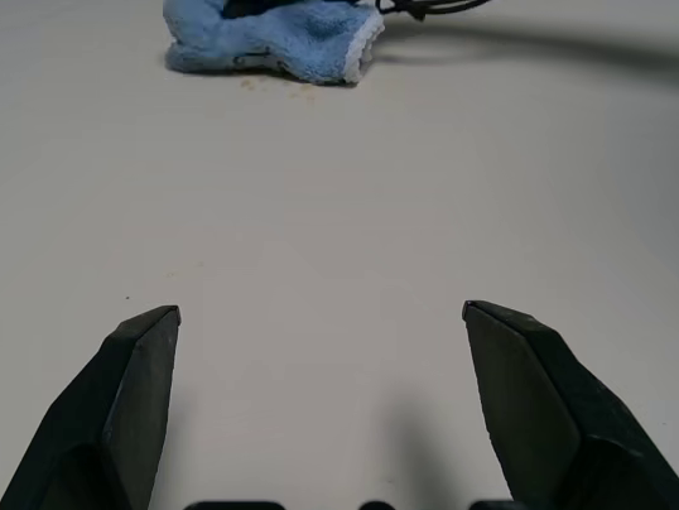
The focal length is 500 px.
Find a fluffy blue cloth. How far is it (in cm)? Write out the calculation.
Location: (316, 41)
Endpoints: (173, 37), (371, 42)
Size in the image = √((371 - 173)² + (42 - 37)²) = 198 px
Physical size ≈ 14.6 cm
Depth = focal length · physical size / size in the image = 500 · 14.6 / 198 = 36.9 cm
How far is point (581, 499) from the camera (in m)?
0.077
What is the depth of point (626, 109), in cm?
32.4
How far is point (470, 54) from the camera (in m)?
0.395
